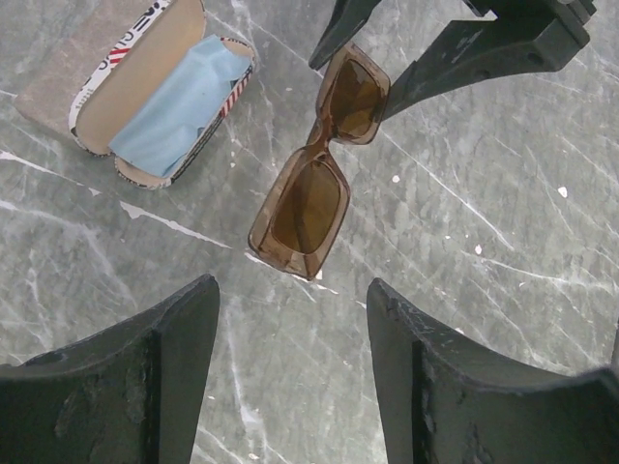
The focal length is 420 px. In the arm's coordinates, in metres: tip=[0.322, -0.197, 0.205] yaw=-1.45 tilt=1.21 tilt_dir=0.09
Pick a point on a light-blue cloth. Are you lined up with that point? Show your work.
Light-blue cloth: pixel (160, 134)
Spot straight below the gripper: (280, 332)
Offset right in the image: about -0.107 m
Offset up in the image: about 0.161 m
Image right, in the arm's axes = (cos(yaw), sin(yaw)) = (cos(-1.45), sin(-1.45)) = (0.121, -0.993)
Image up, in the arm's axes = (-sin(yaw), cos(yaw)) = (0.993, 0.121)
Move = offset right * image right + offset up * image up = -0.107 * (0.121, -0.993) + 0.161 * (0.993, 0.121) = (0.147, 0.126) m
Target = tip + move = (0.322, -0.197) + (0.147, 0.126) = (0.469, -0.071) m
Length of the move = sqrt(0.147^2 + 0.126^2) = 0.194 m
Lined up (within 0.02 m)? 0.194 >= 0.02, so no
